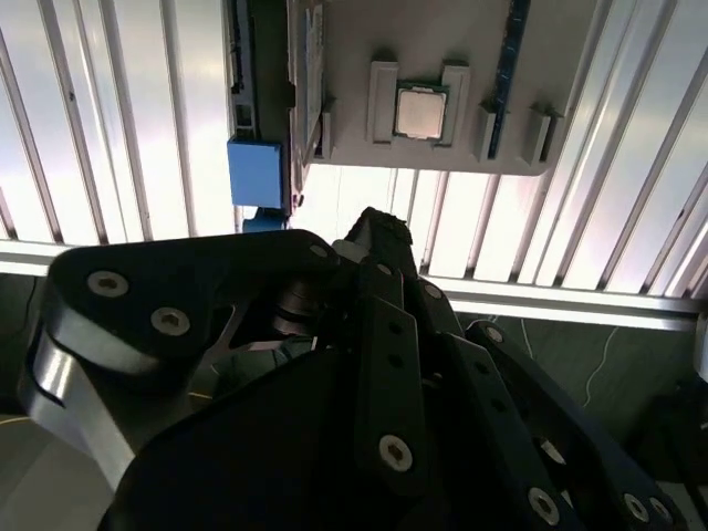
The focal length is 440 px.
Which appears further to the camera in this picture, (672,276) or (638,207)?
(672,276)

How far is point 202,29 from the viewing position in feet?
0.95

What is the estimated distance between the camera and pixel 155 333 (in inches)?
2.73

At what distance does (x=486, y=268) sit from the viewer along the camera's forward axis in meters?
0.38

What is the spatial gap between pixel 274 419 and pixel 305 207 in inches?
11.76

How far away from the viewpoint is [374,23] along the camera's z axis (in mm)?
277

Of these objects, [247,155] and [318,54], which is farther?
[318,54]

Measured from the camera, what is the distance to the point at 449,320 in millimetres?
117

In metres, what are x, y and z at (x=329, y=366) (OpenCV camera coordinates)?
(-0.004, 0.020, 0.084)

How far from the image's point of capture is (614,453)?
88 mm

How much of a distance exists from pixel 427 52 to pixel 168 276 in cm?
26.1

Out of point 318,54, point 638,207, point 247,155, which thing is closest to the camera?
point 247,155

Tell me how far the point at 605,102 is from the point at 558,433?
0.29m

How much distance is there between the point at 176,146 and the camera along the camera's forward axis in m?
0.33

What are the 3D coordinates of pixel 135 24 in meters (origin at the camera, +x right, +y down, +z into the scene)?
(-0.144, -0.159, 0.290)

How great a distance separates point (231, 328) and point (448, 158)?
261 mm

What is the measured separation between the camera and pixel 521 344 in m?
1.52

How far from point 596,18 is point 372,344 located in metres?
0.30

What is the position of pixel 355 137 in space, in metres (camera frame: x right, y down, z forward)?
(0.003, -0.090, 0.316)

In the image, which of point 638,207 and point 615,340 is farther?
point 615,340

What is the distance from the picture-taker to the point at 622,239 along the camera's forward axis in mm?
367

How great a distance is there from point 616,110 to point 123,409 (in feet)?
1.17

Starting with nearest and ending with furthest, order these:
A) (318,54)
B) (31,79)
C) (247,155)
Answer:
1. (247,155)
2. (318,54)
3. (31,79)
